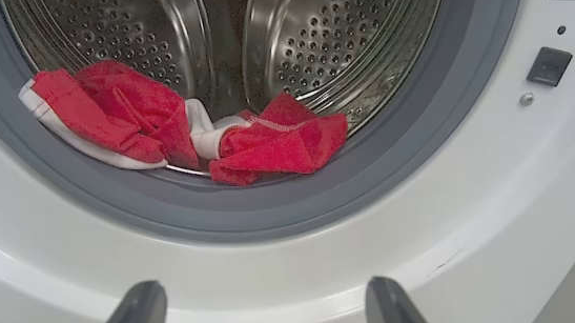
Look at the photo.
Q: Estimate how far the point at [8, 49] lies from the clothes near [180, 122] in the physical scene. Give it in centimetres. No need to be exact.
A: Around 13 cm.
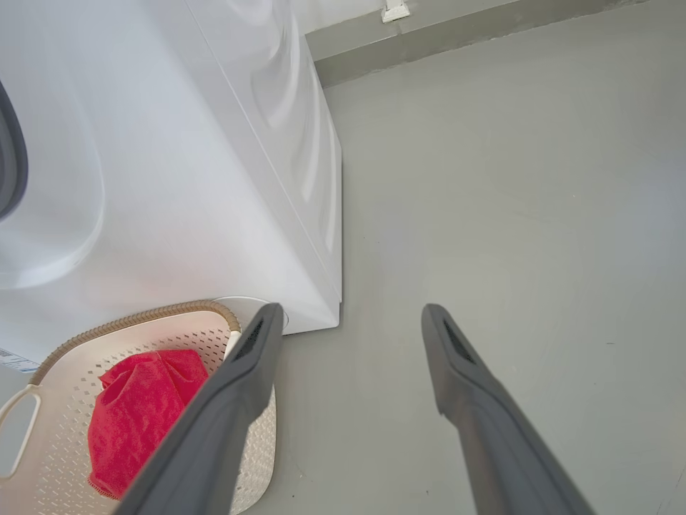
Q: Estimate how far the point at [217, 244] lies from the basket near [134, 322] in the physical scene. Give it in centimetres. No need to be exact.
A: Around 19 cm.
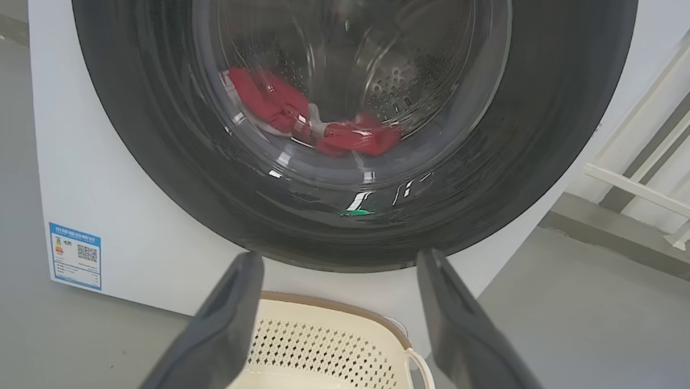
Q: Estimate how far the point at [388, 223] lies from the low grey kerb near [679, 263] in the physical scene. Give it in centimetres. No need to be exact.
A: Around 141 cm.
